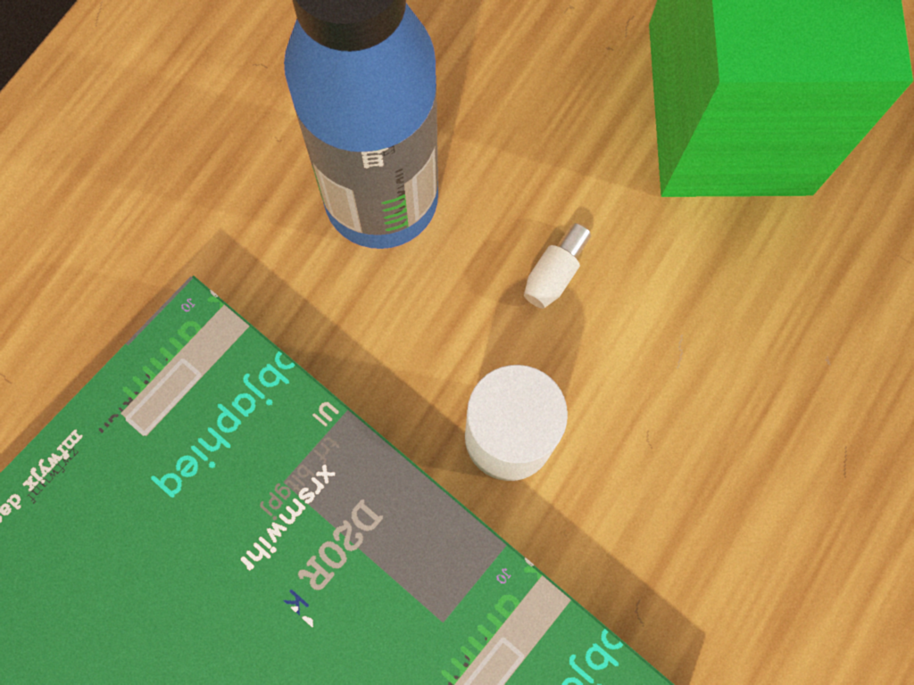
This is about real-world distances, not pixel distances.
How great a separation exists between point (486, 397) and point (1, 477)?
0.165 m

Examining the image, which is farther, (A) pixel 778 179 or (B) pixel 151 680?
(A) pixel 778 179

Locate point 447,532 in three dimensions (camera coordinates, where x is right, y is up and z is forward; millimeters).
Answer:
(-3, -63, 336)

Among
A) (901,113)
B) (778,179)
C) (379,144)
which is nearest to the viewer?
(379,144)

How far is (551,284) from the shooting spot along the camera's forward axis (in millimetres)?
374

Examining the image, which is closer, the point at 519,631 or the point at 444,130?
the point at 519,631

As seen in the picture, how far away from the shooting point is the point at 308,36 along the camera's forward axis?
0.274 metres

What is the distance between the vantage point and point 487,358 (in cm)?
38.0

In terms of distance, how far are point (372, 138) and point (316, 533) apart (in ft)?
0.428

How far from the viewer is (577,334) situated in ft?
1.257

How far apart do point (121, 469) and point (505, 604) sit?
0.136 m

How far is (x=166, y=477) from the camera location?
340 mm

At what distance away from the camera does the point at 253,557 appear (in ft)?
1.095

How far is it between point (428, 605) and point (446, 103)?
0.198 metres

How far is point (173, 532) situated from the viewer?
1.101 feet

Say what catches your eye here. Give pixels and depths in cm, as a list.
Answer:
- cylinder (514, 422): 32.8 cm

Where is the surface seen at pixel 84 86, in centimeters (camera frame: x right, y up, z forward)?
(-15.0, 10.3, 40.8)

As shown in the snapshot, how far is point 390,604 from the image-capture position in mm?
330
